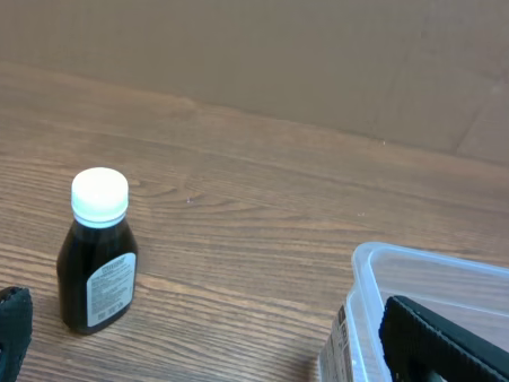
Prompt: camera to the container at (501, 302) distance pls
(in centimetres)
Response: 21.9cm

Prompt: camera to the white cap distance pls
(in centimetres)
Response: 19.5cm

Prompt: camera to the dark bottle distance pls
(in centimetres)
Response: 20.4cm

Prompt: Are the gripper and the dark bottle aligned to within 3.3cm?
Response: no

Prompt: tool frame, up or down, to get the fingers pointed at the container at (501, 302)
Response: down

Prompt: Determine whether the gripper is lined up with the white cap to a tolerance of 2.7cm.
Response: no

